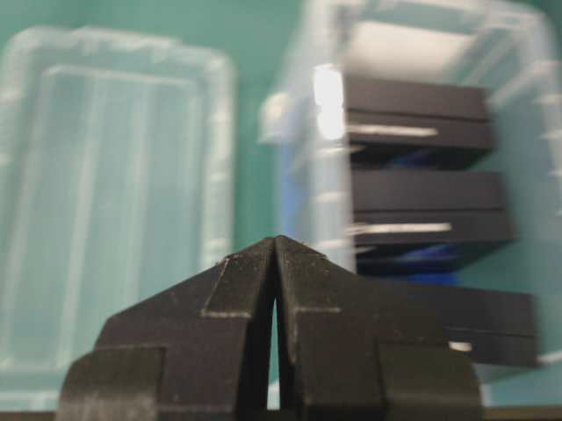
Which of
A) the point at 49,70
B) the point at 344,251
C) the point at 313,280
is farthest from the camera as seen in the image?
the point at 49,70

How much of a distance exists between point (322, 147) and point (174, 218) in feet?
0.584

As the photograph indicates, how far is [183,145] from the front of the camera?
0.501 metres

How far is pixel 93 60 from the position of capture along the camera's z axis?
0.521 meters

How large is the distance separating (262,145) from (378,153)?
130 mm

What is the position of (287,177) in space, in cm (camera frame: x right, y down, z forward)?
(0.8, -3.4, 47.3)

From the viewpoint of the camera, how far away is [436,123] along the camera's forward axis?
0.421 meters

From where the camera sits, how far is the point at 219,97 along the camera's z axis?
52.0cm

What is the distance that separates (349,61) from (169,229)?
0.652 ft

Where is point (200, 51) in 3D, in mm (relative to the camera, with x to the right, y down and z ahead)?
(-73, -159, 541)

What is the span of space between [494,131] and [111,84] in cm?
33.1

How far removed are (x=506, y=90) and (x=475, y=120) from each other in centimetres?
4.0

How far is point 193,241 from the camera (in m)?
0.468

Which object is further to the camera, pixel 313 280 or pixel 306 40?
pixel 306 40

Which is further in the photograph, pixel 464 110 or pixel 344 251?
pixel 464 110

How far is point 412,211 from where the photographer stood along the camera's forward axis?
38.8 centimetres

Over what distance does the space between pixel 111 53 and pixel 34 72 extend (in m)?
0.069

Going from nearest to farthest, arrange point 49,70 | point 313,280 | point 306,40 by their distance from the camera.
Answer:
point 313,280 < point 306,40 < point 49,70

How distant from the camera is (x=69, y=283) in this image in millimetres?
439

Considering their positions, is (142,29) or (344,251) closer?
(344,251)

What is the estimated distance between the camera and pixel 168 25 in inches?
21.76

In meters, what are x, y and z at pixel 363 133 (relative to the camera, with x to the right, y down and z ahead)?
(0.060, -0.060, 0.403)

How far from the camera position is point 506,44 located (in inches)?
17.50
